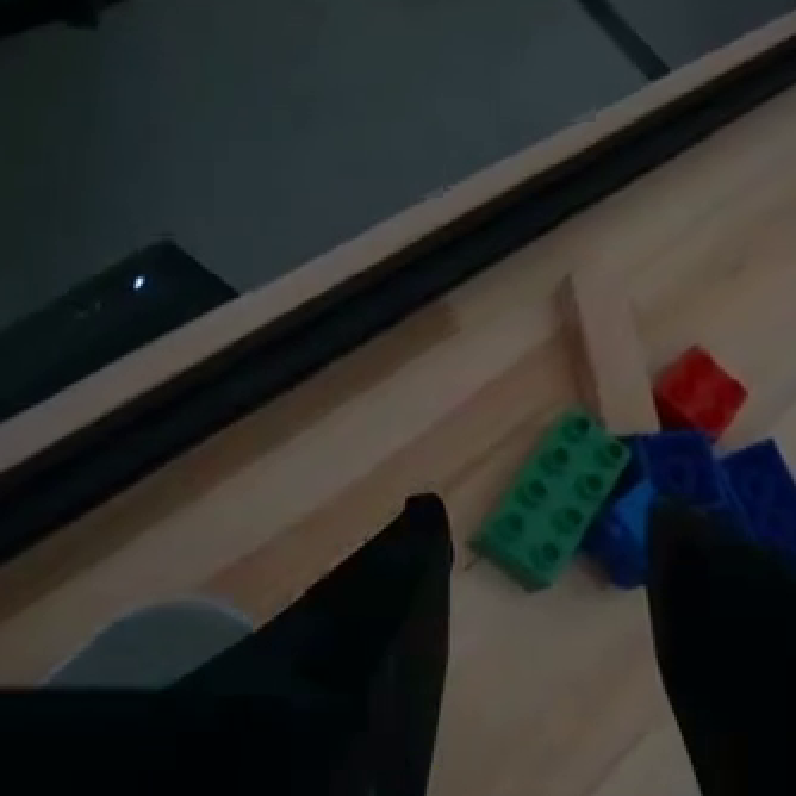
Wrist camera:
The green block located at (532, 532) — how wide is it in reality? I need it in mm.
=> 30 millimetres.
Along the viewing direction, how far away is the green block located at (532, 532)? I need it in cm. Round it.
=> 27 centimetres.
